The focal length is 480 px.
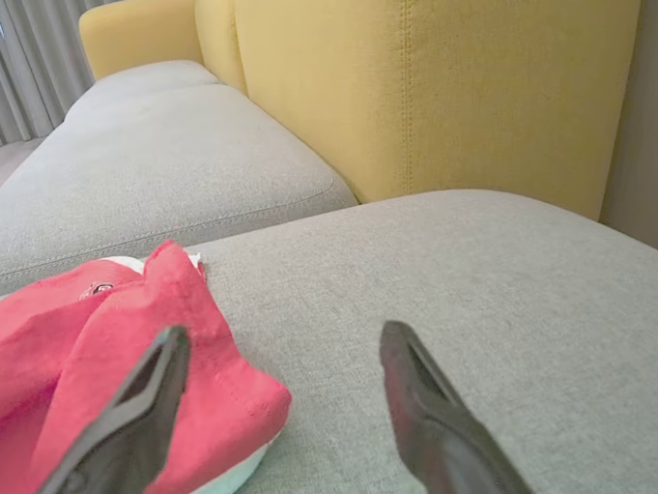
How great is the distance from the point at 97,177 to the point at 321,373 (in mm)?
565

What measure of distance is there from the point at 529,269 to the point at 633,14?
1.386 feet

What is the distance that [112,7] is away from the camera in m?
2.48

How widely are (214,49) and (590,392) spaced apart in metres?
1.97

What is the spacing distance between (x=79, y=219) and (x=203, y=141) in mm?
268

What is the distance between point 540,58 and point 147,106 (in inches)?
36.07

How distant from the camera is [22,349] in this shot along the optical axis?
0.19 m

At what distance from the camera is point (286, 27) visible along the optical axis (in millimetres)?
889

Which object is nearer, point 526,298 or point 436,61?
point 526,298

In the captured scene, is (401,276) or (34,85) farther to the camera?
(34,85)

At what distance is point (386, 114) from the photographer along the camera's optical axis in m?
0.58

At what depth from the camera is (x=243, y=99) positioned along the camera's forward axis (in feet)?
3.86

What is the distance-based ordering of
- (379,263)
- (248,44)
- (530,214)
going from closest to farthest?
(379,263) → (530,214) → (248,44)

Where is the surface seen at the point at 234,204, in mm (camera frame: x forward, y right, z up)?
(581, -116, 51)

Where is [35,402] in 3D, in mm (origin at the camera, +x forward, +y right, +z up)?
(185, -125, -66)

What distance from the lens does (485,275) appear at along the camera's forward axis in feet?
1.03

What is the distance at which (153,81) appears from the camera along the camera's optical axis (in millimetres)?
1729

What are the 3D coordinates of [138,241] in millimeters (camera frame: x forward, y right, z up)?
(544, -223, 7)

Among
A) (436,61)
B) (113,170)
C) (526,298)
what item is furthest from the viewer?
(113,170)

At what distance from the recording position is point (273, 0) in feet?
3.17

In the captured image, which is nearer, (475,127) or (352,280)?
(352,280)

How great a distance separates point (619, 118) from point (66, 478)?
2.406 ft

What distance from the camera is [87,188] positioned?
63.1cm
